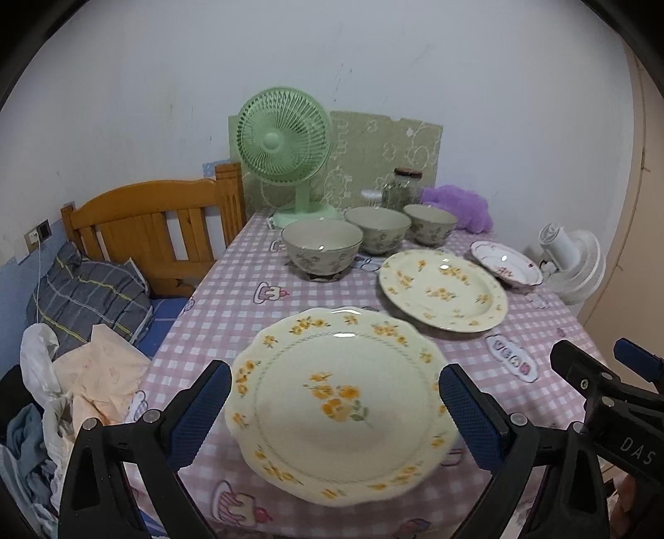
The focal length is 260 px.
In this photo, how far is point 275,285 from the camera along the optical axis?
394 millimetres

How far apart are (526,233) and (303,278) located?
2.768 feet

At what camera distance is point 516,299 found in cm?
38.5

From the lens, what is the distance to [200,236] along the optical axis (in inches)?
28.92

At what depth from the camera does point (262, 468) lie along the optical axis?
151 mm

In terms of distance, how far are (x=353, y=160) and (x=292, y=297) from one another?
0.47 meters

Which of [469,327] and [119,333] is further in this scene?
[119,333]

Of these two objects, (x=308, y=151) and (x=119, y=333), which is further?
(x=119, y=333)

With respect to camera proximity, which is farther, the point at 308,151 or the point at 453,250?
the point at 453,250

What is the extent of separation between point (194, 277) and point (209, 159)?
1.403ft

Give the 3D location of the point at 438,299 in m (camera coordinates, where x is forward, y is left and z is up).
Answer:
(0.371, -0.160, -0.014)

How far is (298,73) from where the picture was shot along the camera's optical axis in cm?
48.3

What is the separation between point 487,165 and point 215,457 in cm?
89.9

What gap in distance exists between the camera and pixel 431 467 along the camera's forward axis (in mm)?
150

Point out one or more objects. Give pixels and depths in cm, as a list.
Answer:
- scalloped yellow-flowered plate (342, 404): 22.8 cm

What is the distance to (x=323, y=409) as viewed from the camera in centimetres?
22.2

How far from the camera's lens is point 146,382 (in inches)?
8.84

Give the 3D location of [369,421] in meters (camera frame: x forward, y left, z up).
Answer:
(0.214, -0.032, -0.122)
